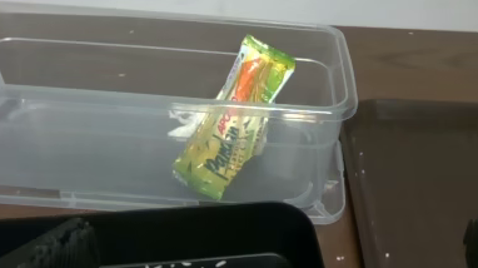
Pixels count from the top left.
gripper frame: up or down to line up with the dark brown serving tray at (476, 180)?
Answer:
down
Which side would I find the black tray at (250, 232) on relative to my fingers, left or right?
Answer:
left
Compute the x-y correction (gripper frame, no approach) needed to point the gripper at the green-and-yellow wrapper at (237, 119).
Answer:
left 2.7 centimetres, down 5.7 centimetres
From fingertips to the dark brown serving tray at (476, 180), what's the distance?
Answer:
30.6 centimetres
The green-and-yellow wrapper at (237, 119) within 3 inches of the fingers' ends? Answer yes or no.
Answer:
no
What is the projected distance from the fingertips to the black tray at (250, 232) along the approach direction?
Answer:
13.2 centimetres
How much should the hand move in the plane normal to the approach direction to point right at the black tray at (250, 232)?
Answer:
left 1.9 centimetres, down 12.9 centimetres
